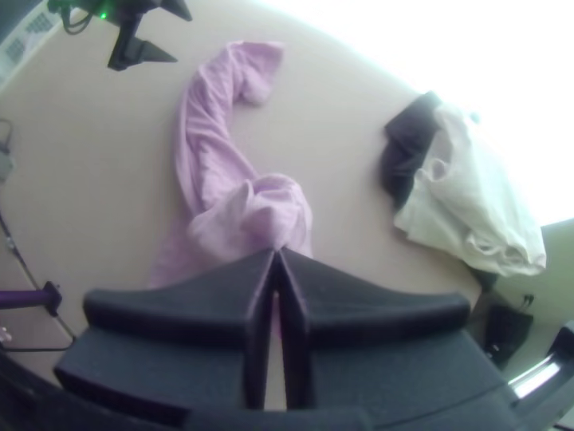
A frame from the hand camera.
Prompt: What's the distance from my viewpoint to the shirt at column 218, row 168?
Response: 36.7 cm

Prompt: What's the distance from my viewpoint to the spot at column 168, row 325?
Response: 3.8 cm

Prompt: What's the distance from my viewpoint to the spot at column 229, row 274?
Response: 7.2 cm

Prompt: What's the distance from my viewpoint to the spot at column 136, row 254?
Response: 36.9 cm

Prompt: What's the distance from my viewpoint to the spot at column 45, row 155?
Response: 37.6 cm

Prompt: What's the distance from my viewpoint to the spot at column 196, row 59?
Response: 43.2 cm

